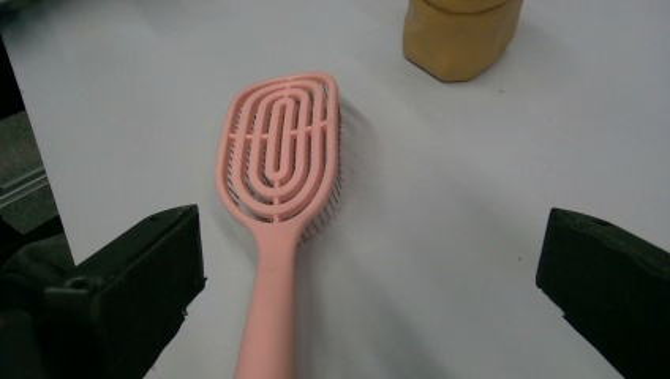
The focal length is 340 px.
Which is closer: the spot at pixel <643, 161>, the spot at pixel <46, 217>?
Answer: spot at pixel <643, 161>
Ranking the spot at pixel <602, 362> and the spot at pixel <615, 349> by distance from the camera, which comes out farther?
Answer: spot at pixel <602, 362>
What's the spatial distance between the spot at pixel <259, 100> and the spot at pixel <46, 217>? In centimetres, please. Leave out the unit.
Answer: 107.1
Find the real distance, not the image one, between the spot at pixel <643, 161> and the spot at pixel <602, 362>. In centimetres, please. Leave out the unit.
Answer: 12.8
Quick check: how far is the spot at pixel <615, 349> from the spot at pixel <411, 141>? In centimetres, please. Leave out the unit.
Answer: 17.7
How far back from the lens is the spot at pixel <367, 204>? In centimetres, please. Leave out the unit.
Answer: 21.4
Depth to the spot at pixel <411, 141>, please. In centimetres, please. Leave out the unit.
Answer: 23.4
